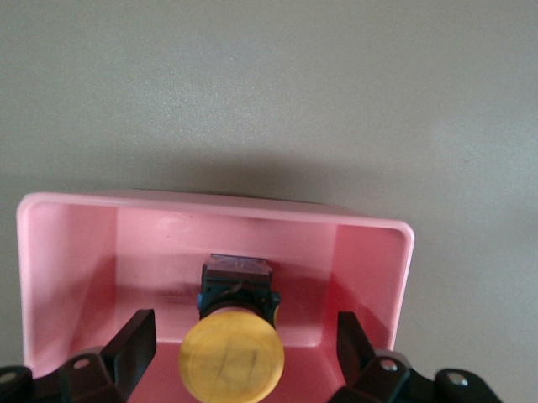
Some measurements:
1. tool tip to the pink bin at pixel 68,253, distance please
About 8.8 cm.
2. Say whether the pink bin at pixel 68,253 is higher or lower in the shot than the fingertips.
Higher.
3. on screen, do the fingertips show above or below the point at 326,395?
Above.
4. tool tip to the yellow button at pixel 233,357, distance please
About 4.9 cm.
